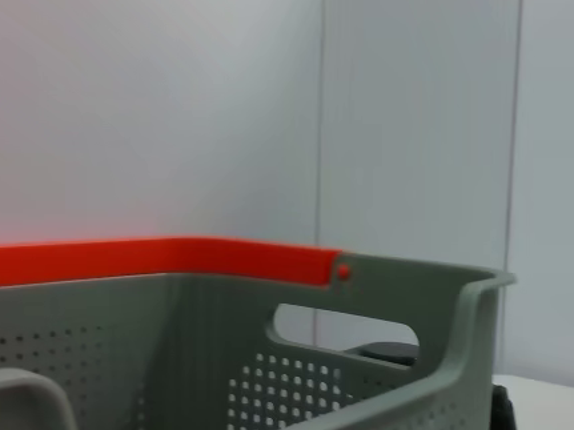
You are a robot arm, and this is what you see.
Input: How far from the camera would you say point (573, 274) is in mm?
Output: About 928 millimeters
Input: How far from the camera would you say point (44, 173) is in mm?
Output: About 492 millimeters
Input: How far from the camera would you say point (169, 276) is in mm?
Output: About 535 millimeters
Input: How far from the camera would you say point (365, 112) is in mm?
Output: About 737 millimeters
Input: How far from the camera would you say point (256, 129) is in mm?
Output: About 628 millimeters
Input: How far from the camera would you say point (205, 165) is in mm?
Output: About 590 millimeters
Input: Depth of point (294, 75) from the viewer in mm?
Output: About 660 millimeters
